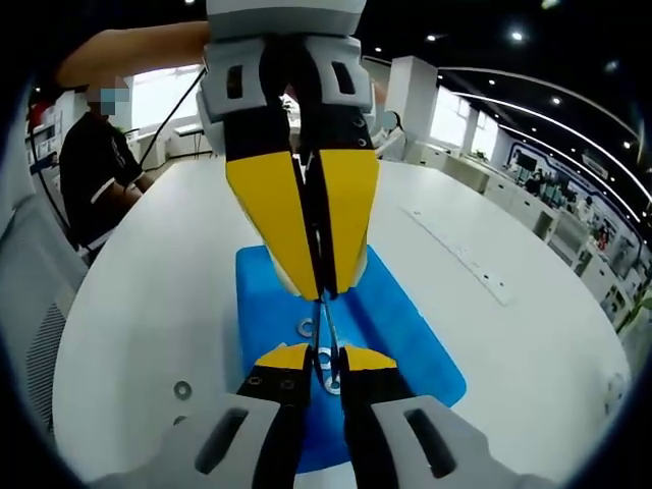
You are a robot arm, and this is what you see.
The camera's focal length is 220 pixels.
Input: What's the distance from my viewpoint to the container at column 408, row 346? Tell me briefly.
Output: Depth: 14.5 cm.
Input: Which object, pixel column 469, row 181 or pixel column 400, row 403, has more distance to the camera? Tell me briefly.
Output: My answer is pixel column 469, row 181.
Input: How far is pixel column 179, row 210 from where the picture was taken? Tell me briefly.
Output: 31.7 cm or so.
